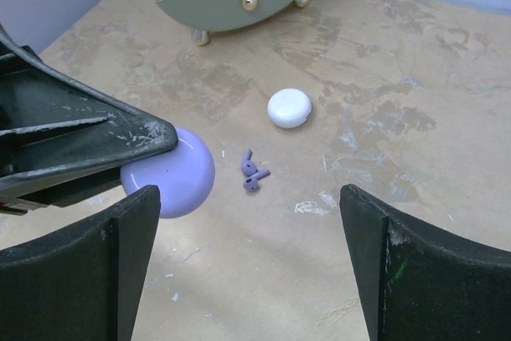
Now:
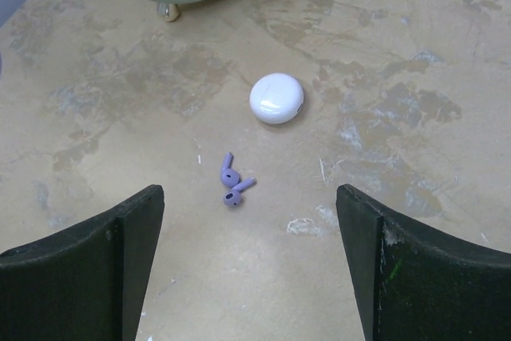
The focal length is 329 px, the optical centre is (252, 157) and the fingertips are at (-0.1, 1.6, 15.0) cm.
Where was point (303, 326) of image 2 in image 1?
[306, 284]
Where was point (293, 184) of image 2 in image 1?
[300, 175]
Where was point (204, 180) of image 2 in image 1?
[227, 170]
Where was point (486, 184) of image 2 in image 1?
[453, 178]
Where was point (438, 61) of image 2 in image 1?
[418, 86]
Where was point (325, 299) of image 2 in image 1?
[324, 264]
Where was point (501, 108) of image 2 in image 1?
[466, 122]
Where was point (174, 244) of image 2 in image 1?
[200, 220]
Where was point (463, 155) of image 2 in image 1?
[436, 156]
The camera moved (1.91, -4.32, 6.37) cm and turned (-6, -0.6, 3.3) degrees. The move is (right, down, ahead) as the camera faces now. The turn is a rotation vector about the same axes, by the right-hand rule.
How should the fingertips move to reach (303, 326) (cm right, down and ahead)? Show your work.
In image 1: (306, 284)
Lens distortion: small
Corrected for the turn = (306, 284) rotated by (6, 0.6, -3.3) degrees = (314, 243)
Shift in y = 243 - 326 = -83 px
Pixels from centre = 243 - 157 = 86 px
Depth = (focal length * move down - pixels from centre * move ahead) / shift = (329 * (-4.32) - 86 * 6.37) / (-83) = (-1421.28 - 547.82) / (-83) = -1969.1 / (-83) = 23.7 cm
Right of the camera: about 3.8 cm
Down from the camera: about 12.3 cm
From the fingertips = (right, down, depth) - fingertips = (3.8, 12.3, 23.7) - (-0.1, 1.6, 15.0) = (3.9, 10.7, 8.7) cm
Would closing now pinch that exact spot? no
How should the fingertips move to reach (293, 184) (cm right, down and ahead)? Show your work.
In image 1: (300, 175)
Lens distortion: small
Corrected for the turn = (300, 175) rotated by (6, 0.6, -3.3) degrees = (304, 138)
Shift in y = 138 - 184 = -46 px
Pixels from centre = 138 - 157 = -19 px
Depth = (focal length * move down - pixels from centre * move ahead) / shift = (329 * (-4.32) - (-19) * 6.37) / (-46) = (-1421.28 - (-121.03)) / (-46) = -1300.25 / (-46) = 28.3 cm
Right of the camera = (x - centre x) * depth / focal length = (293 - 252) * 28.3 / 329 = 3.5 cm
Down from the camera = (y - centre y) * depth / focal length = (184 - 157) * 28.3 / 329 = 2.3 cm
From the fingertips = (right, down, depth) - fingertips = (3.5, 2.3, 28.3) - (-0.1, 1.6, 15.0) = (3.6, 0.7, 13.3) cm
Would closing now pinch that exact spot? no
